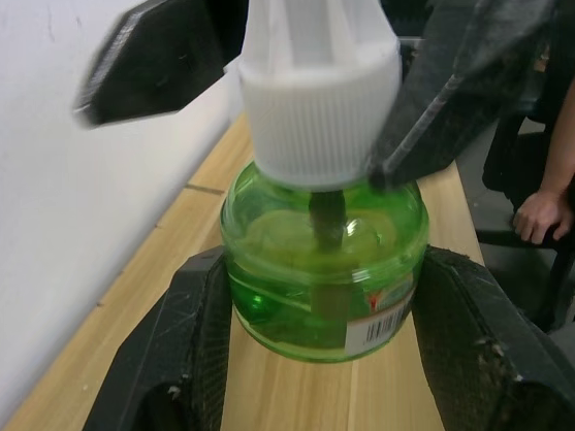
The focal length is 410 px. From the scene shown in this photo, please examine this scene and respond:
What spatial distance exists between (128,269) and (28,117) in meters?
0.143

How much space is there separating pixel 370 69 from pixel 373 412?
8.53 inches

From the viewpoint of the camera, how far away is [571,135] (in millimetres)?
800

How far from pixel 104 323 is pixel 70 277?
1.57 inches

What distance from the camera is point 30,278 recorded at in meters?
0.247

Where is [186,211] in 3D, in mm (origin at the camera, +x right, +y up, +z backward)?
(-101, 4, -404)

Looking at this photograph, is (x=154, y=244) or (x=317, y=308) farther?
(x=154, y=244)

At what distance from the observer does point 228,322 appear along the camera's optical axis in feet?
0.277

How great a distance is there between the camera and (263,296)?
7.9 centimetres

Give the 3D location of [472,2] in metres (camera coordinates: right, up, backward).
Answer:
(0.029, 0.034, -0.064)

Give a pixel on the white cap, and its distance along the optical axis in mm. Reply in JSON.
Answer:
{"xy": [318, 108], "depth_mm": 59}

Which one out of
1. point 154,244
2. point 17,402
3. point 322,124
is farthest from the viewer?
point 154,244

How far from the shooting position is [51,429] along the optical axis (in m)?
0.221

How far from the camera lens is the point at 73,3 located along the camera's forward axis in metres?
0.267

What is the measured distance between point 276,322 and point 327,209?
2.8 centimetres

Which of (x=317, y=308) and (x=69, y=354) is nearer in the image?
(x=317, y=308)

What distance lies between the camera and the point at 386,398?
233mm

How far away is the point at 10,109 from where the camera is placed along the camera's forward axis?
224 mm
